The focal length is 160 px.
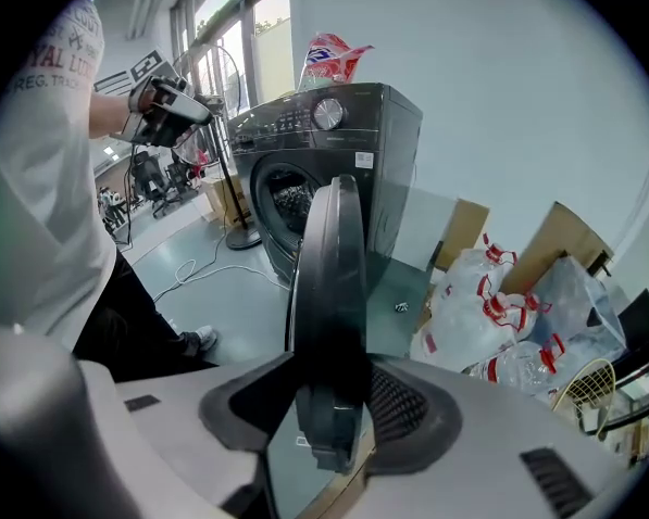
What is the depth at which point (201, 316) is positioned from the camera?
84.5 centimetres

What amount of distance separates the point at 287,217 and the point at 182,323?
93.4 centimetres

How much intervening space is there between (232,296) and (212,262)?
1.459ft

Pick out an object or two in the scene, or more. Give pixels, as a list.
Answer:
- door (328, 293)

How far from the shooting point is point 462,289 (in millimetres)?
597

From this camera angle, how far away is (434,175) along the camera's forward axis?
759 millimetres

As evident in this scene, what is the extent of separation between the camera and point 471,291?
1.390 feet

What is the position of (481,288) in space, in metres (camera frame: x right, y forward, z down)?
(0.467, 0.369, 0.079)

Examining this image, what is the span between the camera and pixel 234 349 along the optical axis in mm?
720

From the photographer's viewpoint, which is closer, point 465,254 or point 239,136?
point 239,136

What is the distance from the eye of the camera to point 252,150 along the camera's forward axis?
464 mm

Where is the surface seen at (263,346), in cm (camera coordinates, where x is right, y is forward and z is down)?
(-30.9, 73.2, 43.3)

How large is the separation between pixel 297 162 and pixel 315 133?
0.098 meters

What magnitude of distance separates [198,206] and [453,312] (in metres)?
3.002

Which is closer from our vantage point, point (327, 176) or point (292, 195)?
point (327, 176)

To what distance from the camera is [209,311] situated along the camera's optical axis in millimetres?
875

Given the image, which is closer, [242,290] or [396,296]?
[396,296]

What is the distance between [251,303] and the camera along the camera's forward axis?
913 millimetres
